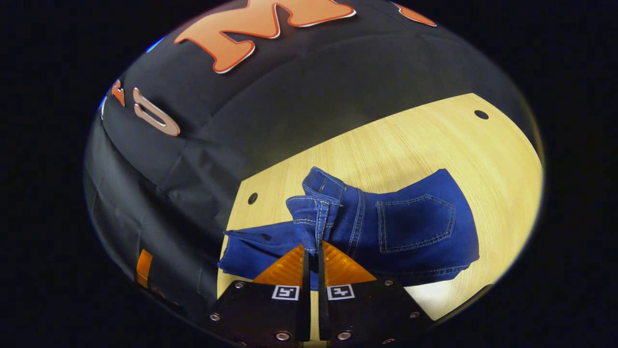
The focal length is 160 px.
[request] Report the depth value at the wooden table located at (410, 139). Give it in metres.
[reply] Around 0.339 metres.
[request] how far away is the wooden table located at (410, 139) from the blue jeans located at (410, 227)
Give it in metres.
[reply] Around 0.294 metres.
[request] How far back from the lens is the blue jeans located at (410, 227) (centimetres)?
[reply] Around 16.1 centimetres.
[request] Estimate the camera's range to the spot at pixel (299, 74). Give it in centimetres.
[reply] Around 28.0 centimetres.
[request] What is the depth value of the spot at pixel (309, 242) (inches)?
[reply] Around 5.2 inches.
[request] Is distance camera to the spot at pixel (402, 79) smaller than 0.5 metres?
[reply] Yes.
